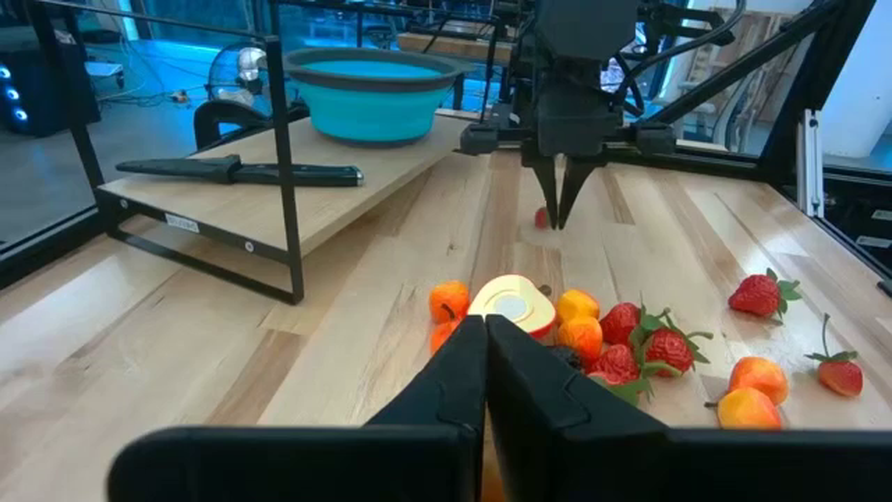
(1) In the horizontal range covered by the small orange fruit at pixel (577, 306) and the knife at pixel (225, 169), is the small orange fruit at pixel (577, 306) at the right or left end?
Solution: right
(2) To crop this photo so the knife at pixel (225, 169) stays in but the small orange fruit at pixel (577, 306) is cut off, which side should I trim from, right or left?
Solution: right
